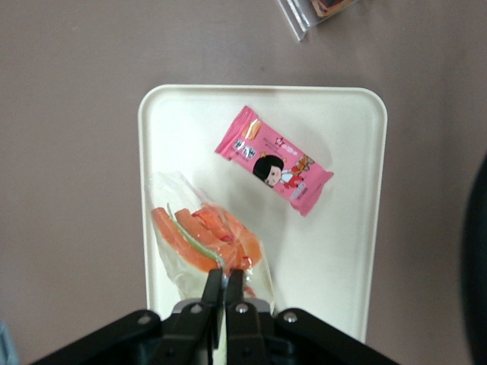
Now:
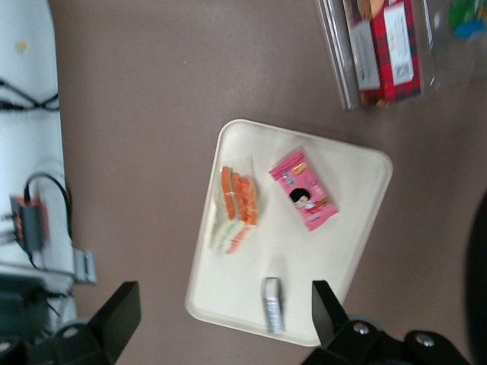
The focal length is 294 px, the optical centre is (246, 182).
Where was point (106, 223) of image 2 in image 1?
[19, 273]
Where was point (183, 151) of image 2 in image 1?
[101, 149]
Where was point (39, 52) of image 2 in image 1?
out of view
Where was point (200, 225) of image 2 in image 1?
[145, 248]
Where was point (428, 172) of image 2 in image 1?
[435, 103]
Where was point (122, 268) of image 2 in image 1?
[54, 333]
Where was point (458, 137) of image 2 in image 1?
[463, 45]
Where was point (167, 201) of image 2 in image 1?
[95, 224]
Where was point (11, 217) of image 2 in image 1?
out of view
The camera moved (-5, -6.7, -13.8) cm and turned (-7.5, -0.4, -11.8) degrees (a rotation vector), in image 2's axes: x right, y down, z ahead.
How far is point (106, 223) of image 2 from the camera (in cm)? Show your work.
In image 1: (19, 273)
Lens distortion: small
Without the rotation = (19, 273) rotated by (7.5, 0.4, 11.8) degrees = (17, 186)
Disparity in x = 17 − 106 = -89 px
Pixels from centre = 17 − 246 = -229 px
Depth = (focal length × move right − pixels from centre × move ahead) / disparity = (294 × (-5) − (-229) × (-13.8)) / (-89) = (-1470 − 3160.2) / (-89) = -4630.2 / (-89) = 52.0 cm
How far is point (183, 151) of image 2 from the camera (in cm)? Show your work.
In image 1: (101, 149)
Lens distortion: small
Without the rotation = (101, 149) rotated by (7.5, 0.4, 11.8) degrees = (113, 80)
Disparity in y = 80 − 151 = -71 px
Pixels from centre = 80 − 182 = -102 px
Depth = (focal length × move down − pixels from centre × move ahead) / disparity = (294 × (-6.7) − (-102) × (-13.8)) / (-71) = (-1969.8 − 1407.6) / (-71) = -3377.4 / (-71) = 47.6 cm
